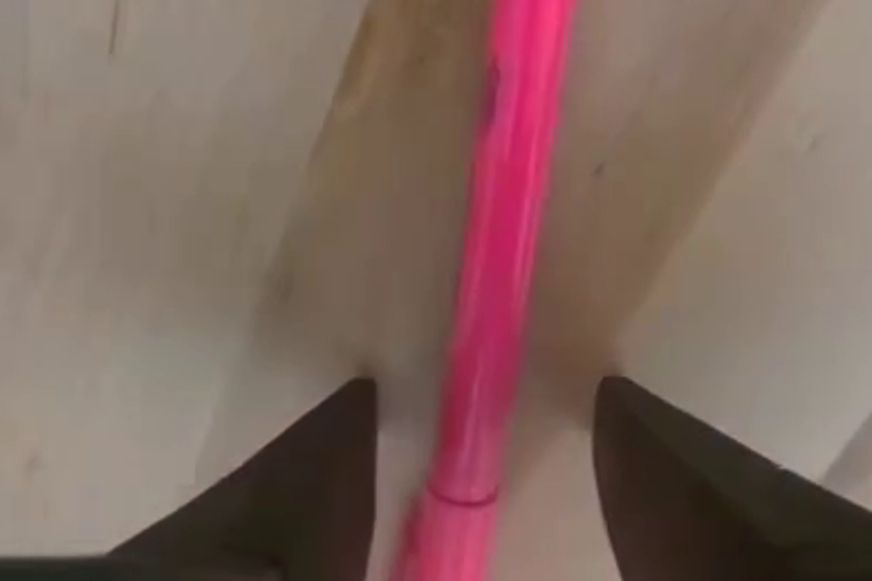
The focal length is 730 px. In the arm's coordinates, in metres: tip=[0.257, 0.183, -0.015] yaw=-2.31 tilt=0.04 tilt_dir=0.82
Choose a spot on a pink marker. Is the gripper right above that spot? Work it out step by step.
Pink marker: at (492, 211)
Spot straight below the gripper: (491, 406)
Gap right in the picture: about -0.001 m
Gap up in the picture: about 0.032 m
Picture right, in the arm's axes = (cos(yaw), sin(yaw)) = (cos(-2.31), sin(-2.31)) = (-0.674, -0.739)
Picture up, in the arm's axes = (-sin(yaw), cos(yaw)) = (0.739, -0.674)
Move = gap right * picture right + gap up * picture up = -0.001 * (-0.674, -0.739) + 0.032 * (0.739, -0.674) = (0.024, -0.021) m
New position = tip + move = (0.257, 0.183) + (0.024, -0.021) = (0.281, 0.162) m
Length of the move = sqrt(0.024^2 + (-0.021)^2) = 0.032 m
Lined up (within 0.02 m)? 0.032 >= 0.02, so no
